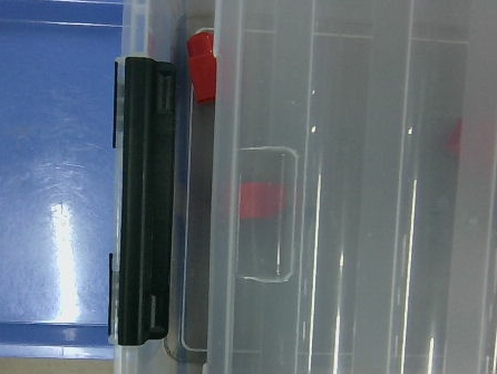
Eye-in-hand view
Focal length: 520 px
is the black latch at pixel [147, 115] too wide for a gripper opening of 0.018 m? (Y/N)
Y
Determine whether the black latch must move left or right to become horizontally centred in the image.
Right
